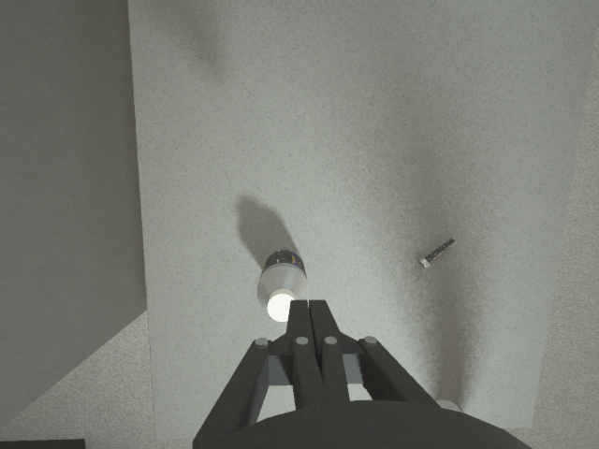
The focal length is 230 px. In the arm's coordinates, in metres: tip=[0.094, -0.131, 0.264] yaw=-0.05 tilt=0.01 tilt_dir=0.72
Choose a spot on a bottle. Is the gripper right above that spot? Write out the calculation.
Bottle: at (282, 282)
Going straight down, the gripper lands at: (295, 235)
Gap right in the image ≈ -0.017 m
Gap up in the image ≈ -0.034 m
Image right, in the arm's axes = (cos(yaw), sin(yaw)) = (cos(-0.05), sin(-0.05)) = (0.999, -0.050)
Image up, in the arm's axes = (-sin(yaw), cos(yaw)) = (0.050, 0.999)
Move = gap right · image right + gap up · image up = -0.017 · (0.999, -0.050) + (-0.034) · (0.050, 0.999) = (-0.019, -0.033) m
New position = tip + move = (0.094, -0.131) + (-0.019, -0.033) = (0.075, -0.164) m
Length of the move = √((-0.019)² + (-0.033)²) = 0.038 m
Lined up (within 0.02 m)? 0.038 ≥ 0.02, so no
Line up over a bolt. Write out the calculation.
Bolt: at (435, 253)
Going straight down, the gripper lands at: (295, 235)
Gap right in the image ≈ 0.221 m
Gap up in the image ≈ -0.028 m
Image right, in the arm's axes = (cos(yaw), sin(yaw)) = (cos(-0.05), sin(-0.05)) = (0.999, -0.050)
Image up, in the arm's axes = (-sin(yaw), cos(yaw)) = (0.050, 0.999)
Move = gap right · image right + gap up · image up = 0.221 · (0.999, -0.050) + (-0.028) · (0.050, 0.999) = (0.219, -0.039) m
New position = tip + move = (0.094, -0.131) + (0.219, -0.039) = (0.313, -0.170) m
Length of the move = √(0.219² + (-0.039)²) = 0.222 m
Lined up to begin with (within 0.02 m)? 0.222 ≥ 0.02, so no
